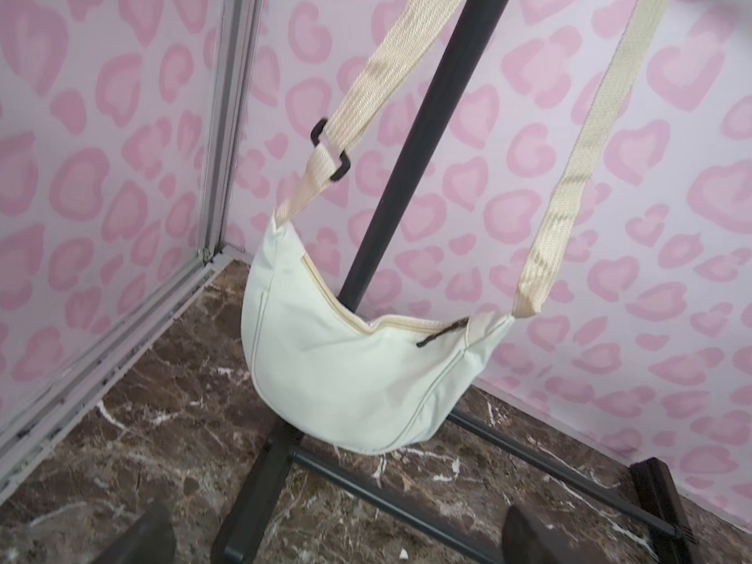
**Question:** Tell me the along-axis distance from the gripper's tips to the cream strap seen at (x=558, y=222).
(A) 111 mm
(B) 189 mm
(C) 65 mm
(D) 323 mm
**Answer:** (B)

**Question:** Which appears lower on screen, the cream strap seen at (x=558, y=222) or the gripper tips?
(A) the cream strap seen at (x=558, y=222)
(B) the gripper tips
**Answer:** (B)

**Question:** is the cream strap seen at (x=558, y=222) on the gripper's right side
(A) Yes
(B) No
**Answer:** (A)

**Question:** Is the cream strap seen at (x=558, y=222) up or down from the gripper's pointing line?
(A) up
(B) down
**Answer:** (A)

